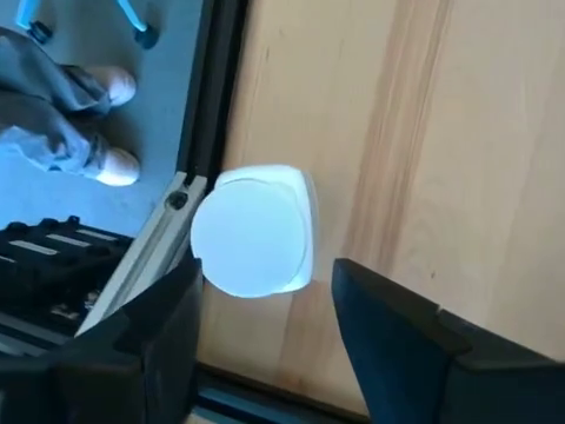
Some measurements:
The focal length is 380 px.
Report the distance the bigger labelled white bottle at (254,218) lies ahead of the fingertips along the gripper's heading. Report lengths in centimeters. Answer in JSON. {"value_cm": 0.8}
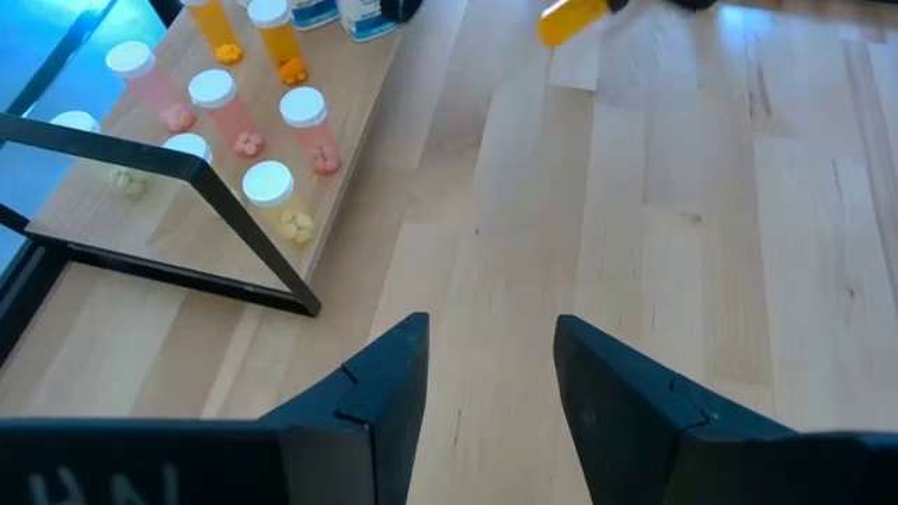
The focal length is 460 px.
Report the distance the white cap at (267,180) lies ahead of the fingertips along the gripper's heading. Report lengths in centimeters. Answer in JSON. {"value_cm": 15.8}
